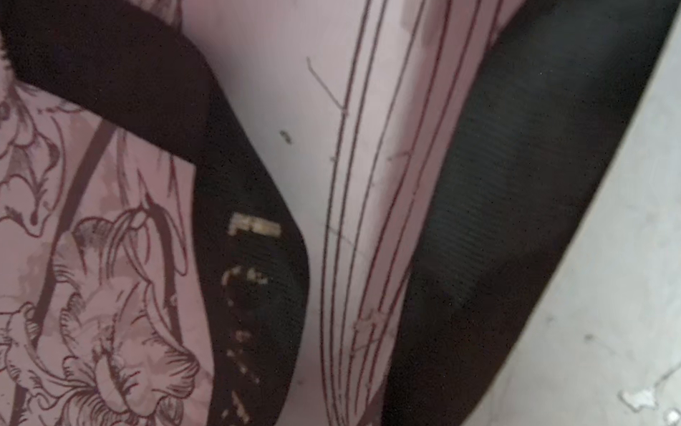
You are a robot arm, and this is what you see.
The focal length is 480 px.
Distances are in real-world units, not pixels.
Compute the norm of the vector from the spot at pixel (x=317, y=134) to the spot at pixel (x=195, y=285). No need to be exact. 2in.
Please report the distance between the lens and the spot at pixel (x=51, y=71). No need to be exact. 5in.
What's the z-distance of the spot at pixel (x=162, y=253) from the camera? No need to be exact. 5in.
